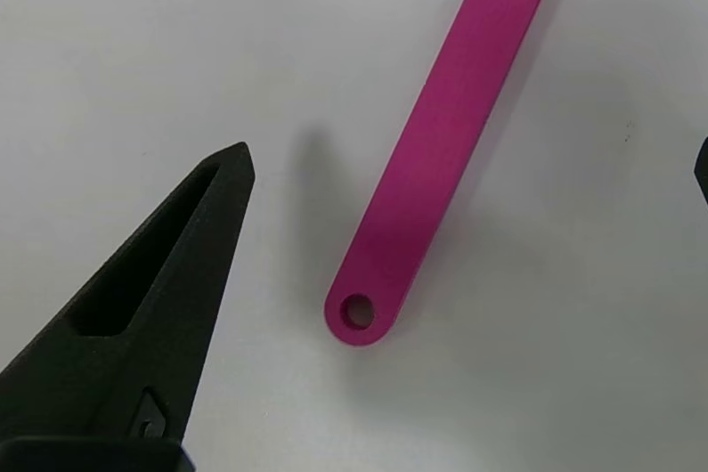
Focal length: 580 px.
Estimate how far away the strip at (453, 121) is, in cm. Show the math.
Physical size: about 1.9 cm
Edges: (415, 104), (481, 134)
Size in the image = sqrt((481 - 415)^2 + (134 - 104)^2) = 72 px
Depth = focal length * physical size / size in the image = 580 * 1.9 / 72 = 15.3 cm
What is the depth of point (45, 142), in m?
0.17
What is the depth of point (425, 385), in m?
0.15
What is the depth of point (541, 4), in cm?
15.9
